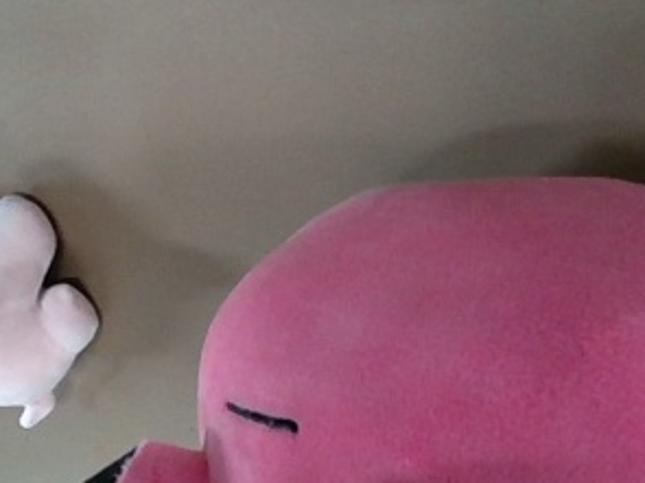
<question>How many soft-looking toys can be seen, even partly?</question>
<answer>Two soft-looking toys are partly in view.</answer>
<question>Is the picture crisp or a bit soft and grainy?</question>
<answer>A bit soft and grainy</answer>
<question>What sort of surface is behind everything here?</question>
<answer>A plain, brownish-grey surface</answer>
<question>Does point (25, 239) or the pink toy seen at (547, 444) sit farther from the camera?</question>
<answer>point (25, 239)</answer>
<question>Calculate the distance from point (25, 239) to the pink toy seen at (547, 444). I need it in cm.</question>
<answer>35.8 centimeters</answer>
